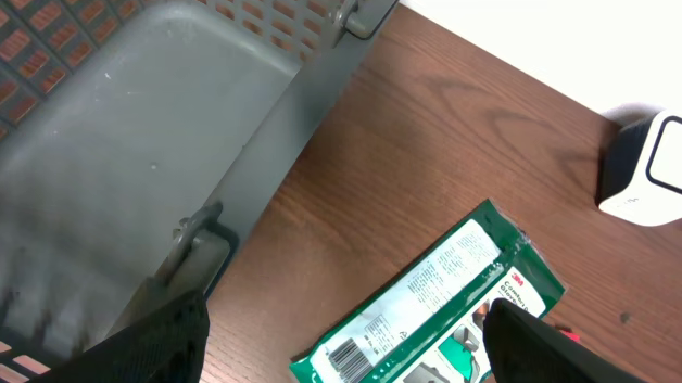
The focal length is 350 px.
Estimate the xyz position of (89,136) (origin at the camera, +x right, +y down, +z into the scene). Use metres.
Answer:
(-0.257, -0.057, 0.358)

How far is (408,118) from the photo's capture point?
0.452 meters

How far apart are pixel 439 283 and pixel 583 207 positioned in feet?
0.791

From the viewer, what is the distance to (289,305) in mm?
361

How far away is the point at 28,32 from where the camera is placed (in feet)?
0.972

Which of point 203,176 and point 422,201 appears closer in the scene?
point 203,176

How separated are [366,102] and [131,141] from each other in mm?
270

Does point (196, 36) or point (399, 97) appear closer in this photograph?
point (196, 36)

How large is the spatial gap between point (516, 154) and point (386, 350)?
0.304 metres

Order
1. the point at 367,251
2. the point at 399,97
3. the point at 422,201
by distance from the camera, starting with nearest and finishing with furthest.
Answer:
the point at 367,251
the point at 422,201
the point at 399,97

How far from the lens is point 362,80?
17.95 inches

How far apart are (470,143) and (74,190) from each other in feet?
1.474

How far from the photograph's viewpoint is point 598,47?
0.434 meters

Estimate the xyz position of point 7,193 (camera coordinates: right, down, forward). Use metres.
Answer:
(-0.315, 0.002, 0.330)

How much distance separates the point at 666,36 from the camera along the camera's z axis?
0.393 m

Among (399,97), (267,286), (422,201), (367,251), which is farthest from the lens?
(399,97)

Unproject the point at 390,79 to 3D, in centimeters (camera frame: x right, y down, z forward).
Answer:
(6.5, -14.7, 46.5)

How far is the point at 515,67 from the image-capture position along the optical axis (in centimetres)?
51.1

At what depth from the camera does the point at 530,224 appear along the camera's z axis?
44.0 centimetres

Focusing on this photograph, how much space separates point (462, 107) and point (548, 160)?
138 millimetres

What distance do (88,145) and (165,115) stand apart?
0.080 m

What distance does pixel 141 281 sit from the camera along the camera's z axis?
33.1 centimetres

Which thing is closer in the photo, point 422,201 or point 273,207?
point 273,207
